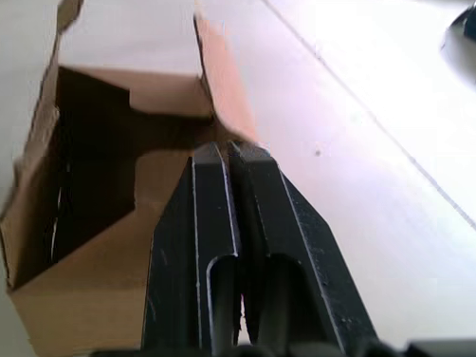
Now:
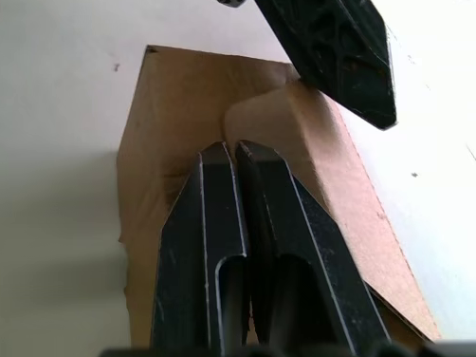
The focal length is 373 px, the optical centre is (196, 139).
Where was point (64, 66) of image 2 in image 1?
out of view
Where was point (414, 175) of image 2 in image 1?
[319, 153]
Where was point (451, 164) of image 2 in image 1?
[359, 140]
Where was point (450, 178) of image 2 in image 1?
[358, 151]
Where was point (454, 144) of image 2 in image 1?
[363, 122]
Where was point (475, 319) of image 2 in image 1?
[378, 268]
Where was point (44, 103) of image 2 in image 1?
out of view
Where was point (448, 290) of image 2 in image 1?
[352, 247]
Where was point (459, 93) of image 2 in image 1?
[369, 78]
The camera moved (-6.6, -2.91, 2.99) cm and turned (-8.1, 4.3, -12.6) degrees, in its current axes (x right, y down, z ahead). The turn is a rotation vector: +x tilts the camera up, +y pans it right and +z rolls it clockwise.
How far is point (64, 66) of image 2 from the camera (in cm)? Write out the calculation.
Same point in image 1: out of view, so can't triangulate
Estimated depth ≈ 17.9 cm
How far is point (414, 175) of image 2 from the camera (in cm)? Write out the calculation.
Same point in image 1: (319, 153)
Lens distortion: small
With the camera's turn undone = (319, 153) rotated by (8.1, -4.3, 12.6) degrees = (289, 124)
Disparity in x = 289 - 414 = -125 px
Pixels from centre = 289 - 196 = 93 px
Depth = (focal length × move right - pixels from centre × move ahead) / disparity = (373 × (-6.6) - 93 × 2.99) / (-125) = (-2461.8 - 278.07) / (-125) = -2739.87 / (-125) = 21.9 cm
